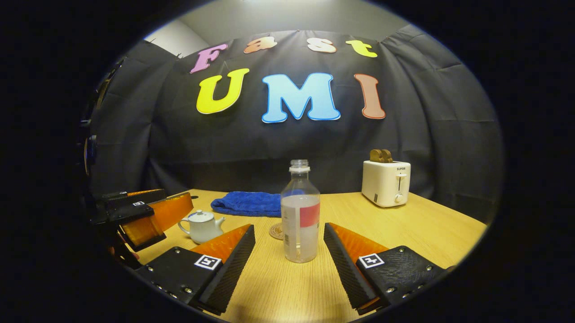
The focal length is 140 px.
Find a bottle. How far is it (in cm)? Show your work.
Location: (300, 193)
Endpoints: (281, 211), (319, 211)
Apparent size = 319 - 281 = 38 px
True size ≈ 5.3 cm
Distance = focal length × true size / apparent size = 140 × 5.3 / 38 = 19.5 cm
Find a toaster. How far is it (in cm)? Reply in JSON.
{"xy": [386, 175], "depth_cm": 36.0}
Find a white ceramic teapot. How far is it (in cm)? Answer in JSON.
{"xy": [204, 231], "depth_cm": 21.9}
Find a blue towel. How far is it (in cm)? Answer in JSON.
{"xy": [240, 203], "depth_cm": 43.8}
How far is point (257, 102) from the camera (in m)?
0.567
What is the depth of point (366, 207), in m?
0.405
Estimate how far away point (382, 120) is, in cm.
53.8
